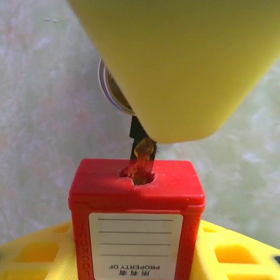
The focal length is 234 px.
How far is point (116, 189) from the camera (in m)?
0.065
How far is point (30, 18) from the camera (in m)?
0.389
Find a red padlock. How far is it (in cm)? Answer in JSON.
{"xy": [137, 220], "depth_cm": 6.5}
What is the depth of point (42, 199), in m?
0.407
